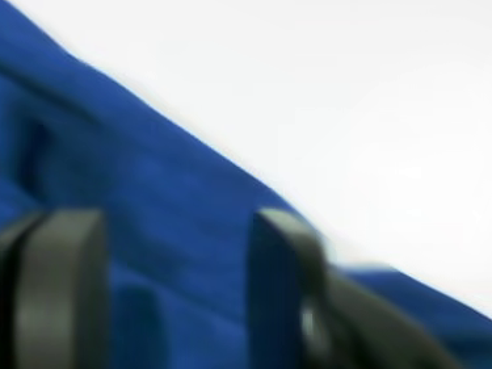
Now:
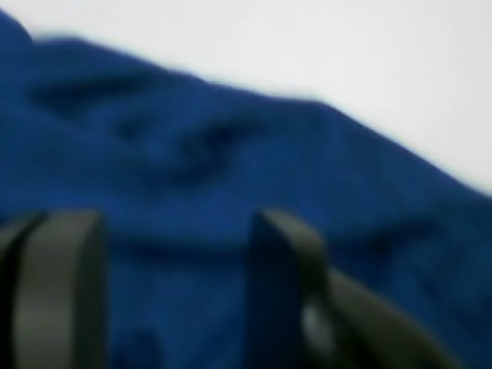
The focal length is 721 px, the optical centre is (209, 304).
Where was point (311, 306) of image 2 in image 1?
on the gripper
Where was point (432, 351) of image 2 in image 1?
on the gripper
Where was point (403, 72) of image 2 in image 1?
out of view
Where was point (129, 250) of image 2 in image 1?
out of view
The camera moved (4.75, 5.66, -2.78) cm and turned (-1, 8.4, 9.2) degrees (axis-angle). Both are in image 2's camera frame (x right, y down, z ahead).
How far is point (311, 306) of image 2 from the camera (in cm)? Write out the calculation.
Same point in image 1: it moves with the camera, so can't triangulate
Depth by eye ≈ 8.9 cm
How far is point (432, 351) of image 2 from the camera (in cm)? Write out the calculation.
Same point in image 1: it moves with the camera, so can't triangulate
Depth by eye ≈ 8.6 cm
